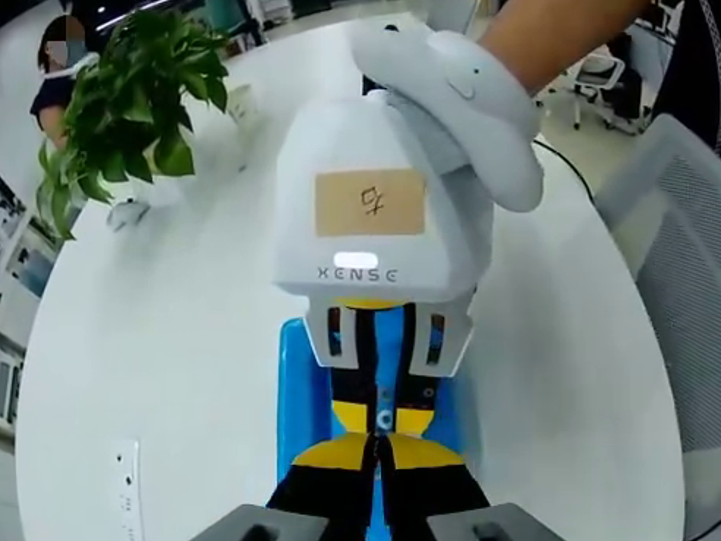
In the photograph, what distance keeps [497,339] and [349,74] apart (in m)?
0.665

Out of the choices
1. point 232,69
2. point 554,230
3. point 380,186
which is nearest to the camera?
point 380,186

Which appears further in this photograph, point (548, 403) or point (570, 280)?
point (570, 280)

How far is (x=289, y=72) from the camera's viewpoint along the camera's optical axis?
2.410 ft

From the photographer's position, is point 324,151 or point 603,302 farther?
point 603,302

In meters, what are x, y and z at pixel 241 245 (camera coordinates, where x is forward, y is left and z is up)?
(0.370, 0.150, 0.033)

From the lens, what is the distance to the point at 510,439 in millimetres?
194

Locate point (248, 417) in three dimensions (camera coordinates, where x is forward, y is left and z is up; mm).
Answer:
(249, 105, -132)

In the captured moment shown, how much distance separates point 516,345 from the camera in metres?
0.235

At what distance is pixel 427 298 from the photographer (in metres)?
0.073

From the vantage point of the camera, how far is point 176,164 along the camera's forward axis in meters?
0.363

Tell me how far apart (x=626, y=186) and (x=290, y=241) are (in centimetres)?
38.1

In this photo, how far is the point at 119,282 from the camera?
1.335 feet

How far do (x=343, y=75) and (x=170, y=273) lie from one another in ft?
1.871

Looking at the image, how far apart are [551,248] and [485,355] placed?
0.460 ft

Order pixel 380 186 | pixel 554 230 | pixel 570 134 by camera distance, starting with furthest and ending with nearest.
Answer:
pixel 570 134, pixel 554 230, pixel 380 186

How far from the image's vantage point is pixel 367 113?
2.74 inches

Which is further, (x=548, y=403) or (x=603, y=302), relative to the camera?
(x=603, y=302)

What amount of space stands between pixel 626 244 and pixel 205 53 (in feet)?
1.970

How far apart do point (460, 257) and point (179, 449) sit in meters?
0.328

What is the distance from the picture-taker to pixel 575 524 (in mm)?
136

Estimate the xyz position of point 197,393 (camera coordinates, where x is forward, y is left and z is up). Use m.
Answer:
(0.271, 0.172, -0.124)

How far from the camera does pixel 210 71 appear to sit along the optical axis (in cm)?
33.1
